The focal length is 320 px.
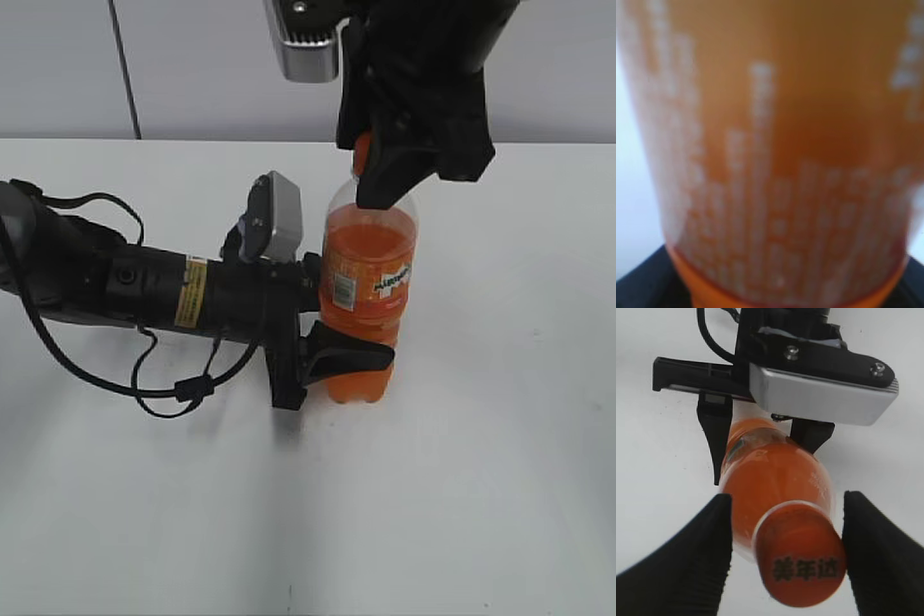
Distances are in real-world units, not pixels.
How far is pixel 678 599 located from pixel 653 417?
27.2 cm

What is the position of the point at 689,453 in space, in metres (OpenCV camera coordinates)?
(-0.081, -0.009, 0.326)

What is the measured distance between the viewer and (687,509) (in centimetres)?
33.6

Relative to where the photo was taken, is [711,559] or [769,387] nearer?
[711,559]

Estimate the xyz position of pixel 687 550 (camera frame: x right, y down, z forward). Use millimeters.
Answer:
(-21, 22, 84)

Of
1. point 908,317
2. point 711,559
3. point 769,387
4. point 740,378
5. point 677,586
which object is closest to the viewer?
point 677,586

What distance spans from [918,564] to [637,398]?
0.977ft

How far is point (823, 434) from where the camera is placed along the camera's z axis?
238mm

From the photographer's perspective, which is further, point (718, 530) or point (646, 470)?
point (646, 470)

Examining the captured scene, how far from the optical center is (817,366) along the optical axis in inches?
5.70

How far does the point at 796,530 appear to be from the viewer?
106mm

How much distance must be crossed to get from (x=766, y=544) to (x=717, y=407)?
14.3 cm

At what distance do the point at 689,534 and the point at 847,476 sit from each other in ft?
0.968

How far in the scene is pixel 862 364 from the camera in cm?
15.4

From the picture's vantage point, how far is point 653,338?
30.3 cm

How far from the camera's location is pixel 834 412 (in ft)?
0.514

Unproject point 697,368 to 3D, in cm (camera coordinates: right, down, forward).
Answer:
(-4.9, -6.5, 22.3)

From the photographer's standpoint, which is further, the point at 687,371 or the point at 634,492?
the point at 634,492

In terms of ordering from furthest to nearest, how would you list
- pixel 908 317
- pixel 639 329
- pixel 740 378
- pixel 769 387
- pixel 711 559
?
pixel 908 317, pixel 639 329, pixel 740 378, pixel 769 387, pixel 711 559

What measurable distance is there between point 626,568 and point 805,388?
11.22 inches

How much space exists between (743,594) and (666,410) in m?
0.212

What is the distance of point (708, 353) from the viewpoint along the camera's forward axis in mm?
312

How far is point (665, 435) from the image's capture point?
0.320 m
